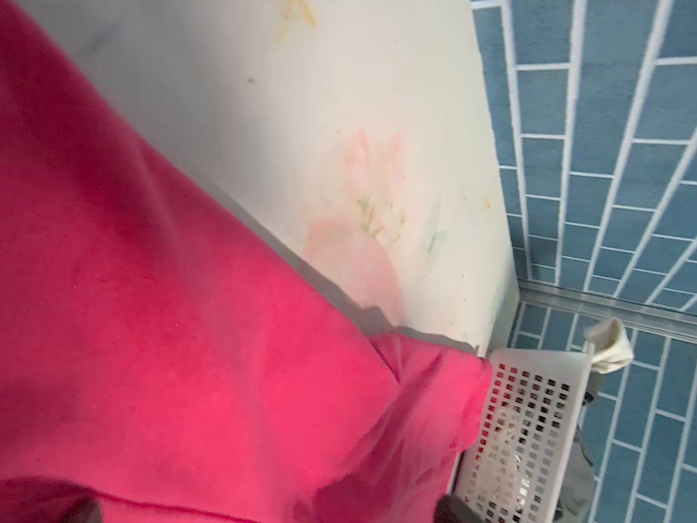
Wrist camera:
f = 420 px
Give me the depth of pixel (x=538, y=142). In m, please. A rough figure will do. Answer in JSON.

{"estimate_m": 0.45}

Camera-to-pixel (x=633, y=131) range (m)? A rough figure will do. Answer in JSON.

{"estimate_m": 0.40}

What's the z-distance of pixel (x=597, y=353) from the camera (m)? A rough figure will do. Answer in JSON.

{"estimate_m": 0.58}

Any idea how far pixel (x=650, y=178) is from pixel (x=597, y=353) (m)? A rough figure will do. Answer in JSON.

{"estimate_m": 0.21}

